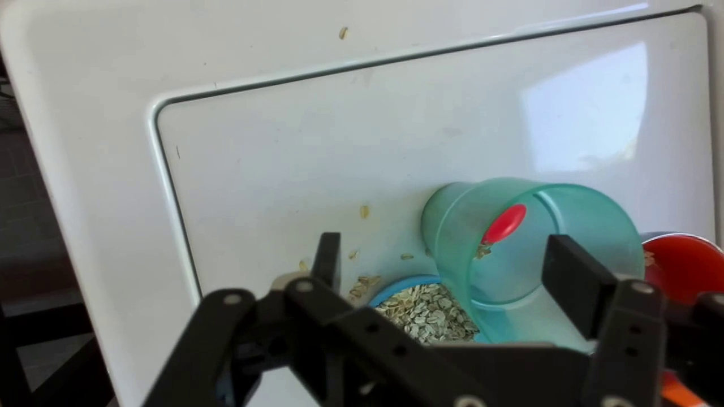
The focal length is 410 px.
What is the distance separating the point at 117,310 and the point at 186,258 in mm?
66

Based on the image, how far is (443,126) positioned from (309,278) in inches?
9.13

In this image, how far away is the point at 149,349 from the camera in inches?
12.88

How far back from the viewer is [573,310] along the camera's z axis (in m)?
0.139

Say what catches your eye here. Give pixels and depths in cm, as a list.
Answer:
- lid [310, 152]: 31.4 cm

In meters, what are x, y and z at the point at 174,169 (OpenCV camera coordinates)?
(-0.141, -0.026, 0.306)

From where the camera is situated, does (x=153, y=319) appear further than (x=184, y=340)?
Yes

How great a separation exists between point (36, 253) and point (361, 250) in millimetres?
1266

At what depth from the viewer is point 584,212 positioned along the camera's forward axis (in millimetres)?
223

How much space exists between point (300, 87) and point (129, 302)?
21.0 centimetres

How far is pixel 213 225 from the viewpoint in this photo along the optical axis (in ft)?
1.036

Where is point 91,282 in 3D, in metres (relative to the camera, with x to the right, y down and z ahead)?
(-0.206, 0.059, 0.313)

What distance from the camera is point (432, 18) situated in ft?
1.014

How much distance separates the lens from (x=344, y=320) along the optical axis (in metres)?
0.094

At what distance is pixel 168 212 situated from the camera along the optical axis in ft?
1.021

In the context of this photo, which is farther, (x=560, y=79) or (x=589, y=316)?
(x=560, y=79)

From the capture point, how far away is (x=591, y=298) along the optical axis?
0.421 feet

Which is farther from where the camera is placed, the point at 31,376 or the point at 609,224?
the point at 31,376
